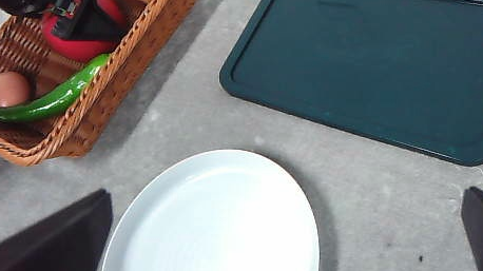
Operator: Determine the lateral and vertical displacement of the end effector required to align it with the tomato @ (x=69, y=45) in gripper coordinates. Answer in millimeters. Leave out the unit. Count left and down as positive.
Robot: [+226, +65]
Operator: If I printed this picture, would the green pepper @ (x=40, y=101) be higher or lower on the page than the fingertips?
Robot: higher
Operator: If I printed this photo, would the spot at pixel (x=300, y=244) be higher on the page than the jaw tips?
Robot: no
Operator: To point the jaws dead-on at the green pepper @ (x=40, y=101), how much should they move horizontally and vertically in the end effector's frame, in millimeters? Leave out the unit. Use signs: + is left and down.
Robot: [+254, +118]
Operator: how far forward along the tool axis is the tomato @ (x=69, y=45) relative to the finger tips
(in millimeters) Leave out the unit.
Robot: 375
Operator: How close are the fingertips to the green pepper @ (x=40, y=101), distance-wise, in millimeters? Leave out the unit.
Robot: 449
